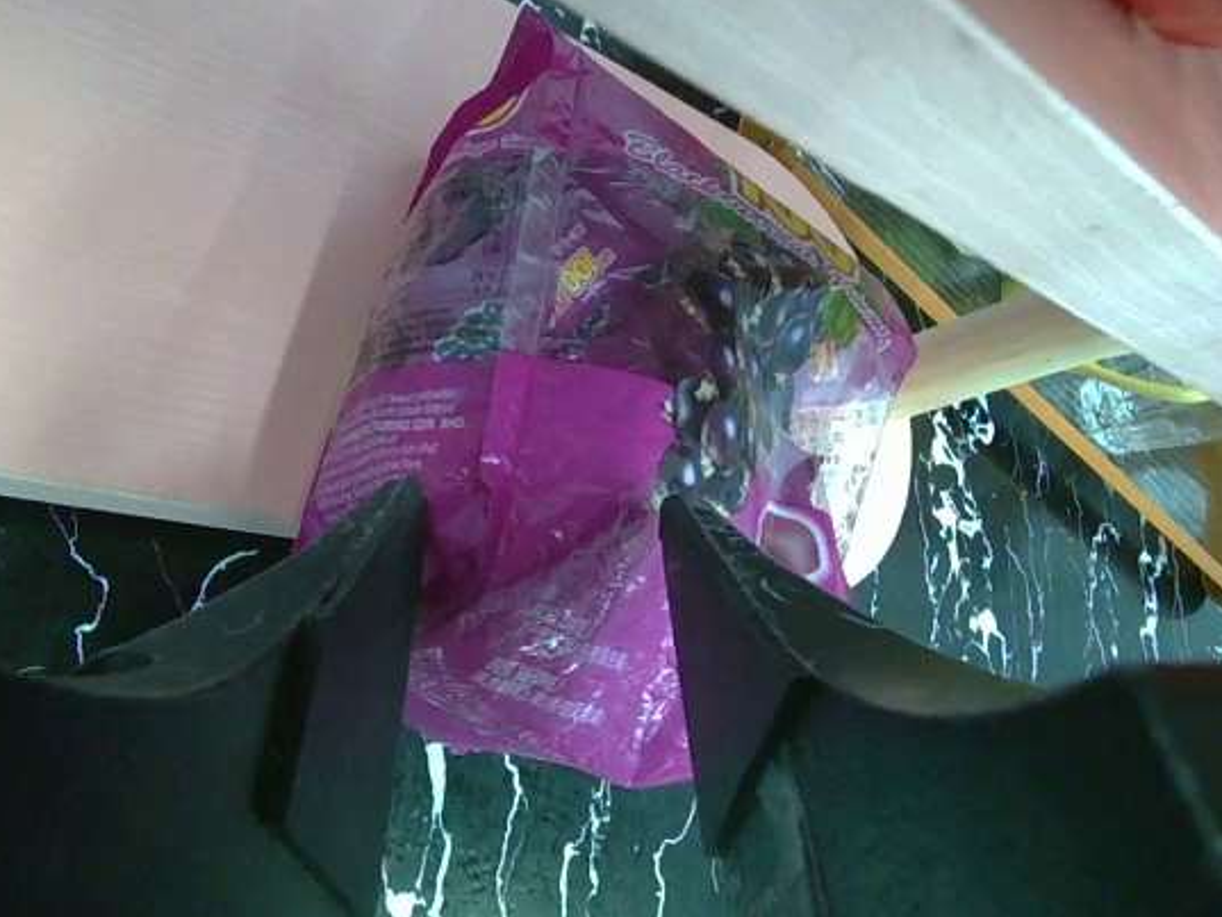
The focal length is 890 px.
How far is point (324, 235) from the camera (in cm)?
21.7
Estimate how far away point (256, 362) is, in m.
0.196
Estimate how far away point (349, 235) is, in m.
0.221
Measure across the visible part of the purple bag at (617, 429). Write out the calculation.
Physical size ~ 13.3 cm
Edge pixels: (505, 749), (714, 157)
Apparent size = sqrt((714 - 505)**2 + (749 - 157)**2) = 628 px
